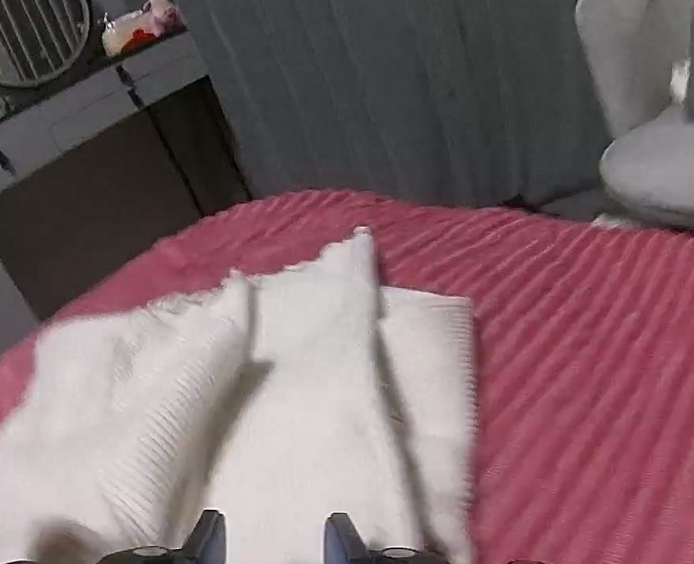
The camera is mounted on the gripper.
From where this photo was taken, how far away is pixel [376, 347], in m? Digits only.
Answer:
0.264
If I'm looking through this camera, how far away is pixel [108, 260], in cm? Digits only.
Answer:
174.1
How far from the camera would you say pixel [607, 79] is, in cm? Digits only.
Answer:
65.7
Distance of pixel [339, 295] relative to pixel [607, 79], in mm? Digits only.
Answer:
553
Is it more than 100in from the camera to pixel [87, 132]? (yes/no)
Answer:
No
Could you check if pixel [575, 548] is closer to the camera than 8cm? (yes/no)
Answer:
No
